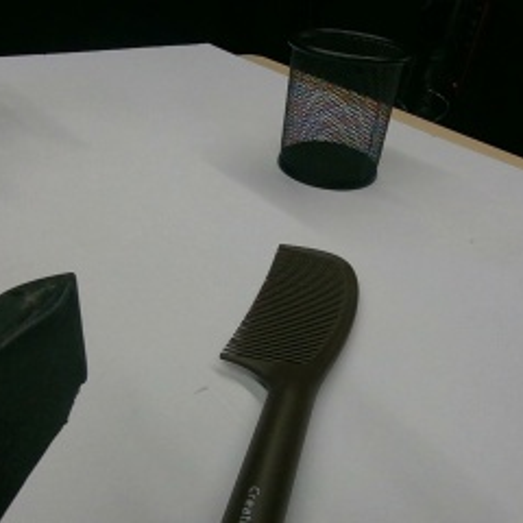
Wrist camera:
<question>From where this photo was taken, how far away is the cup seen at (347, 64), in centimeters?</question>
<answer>31.2 centimeters from the camera.</answer>
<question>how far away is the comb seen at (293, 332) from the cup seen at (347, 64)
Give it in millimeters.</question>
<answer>Estimated: 189 millimeters.</answer>
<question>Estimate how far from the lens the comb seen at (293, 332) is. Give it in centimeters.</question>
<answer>Maybe 22.5 centimeters.</answer>
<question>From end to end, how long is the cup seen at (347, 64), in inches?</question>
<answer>I'd put the cup seen at (347, 64) at 4.8 inches.</answer>
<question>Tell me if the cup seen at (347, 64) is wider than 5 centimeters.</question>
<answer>yes</answer>
